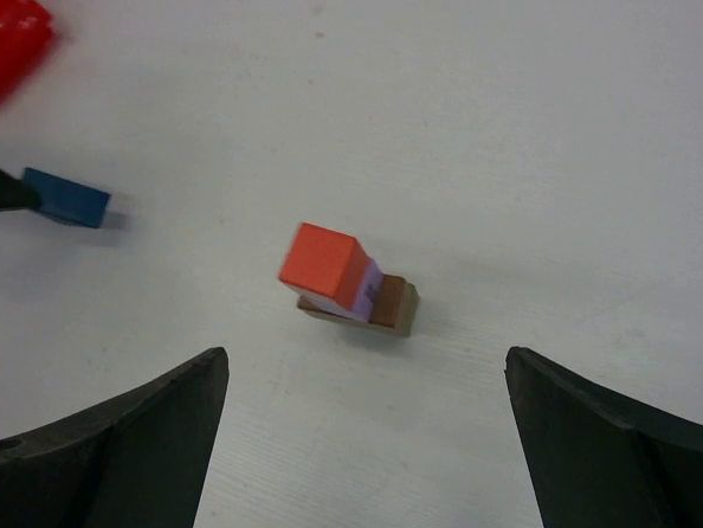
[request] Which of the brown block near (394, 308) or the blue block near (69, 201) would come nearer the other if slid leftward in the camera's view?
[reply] the brown block
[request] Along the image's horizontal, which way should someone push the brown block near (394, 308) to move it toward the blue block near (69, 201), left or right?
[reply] left
